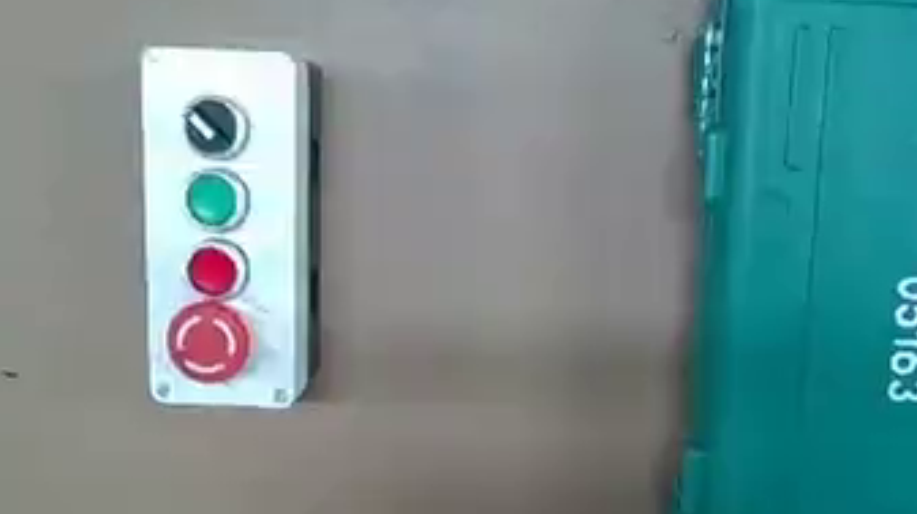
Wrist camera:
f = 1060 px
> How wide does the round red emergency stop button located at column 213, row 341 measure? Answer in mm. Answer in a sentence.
The true width of the round red emergency stop button located at column 213, row 341 is 39mm.
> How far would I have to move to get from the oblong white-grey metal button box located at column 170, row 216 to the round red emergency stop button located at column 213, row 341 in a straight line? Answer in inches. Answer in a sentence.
A string stretched from the oblong white-grey metal button box located at column 170, row 216 to the round red emergency stop button located at column 213, row 341 would measure 2.5in.
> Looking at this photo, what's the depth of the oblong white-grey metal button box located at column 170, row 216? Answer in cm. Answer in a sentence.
From the viewpoint of this photo, the oblong white-grey metal button box located at column 170, row 216 is 49.5cm away.
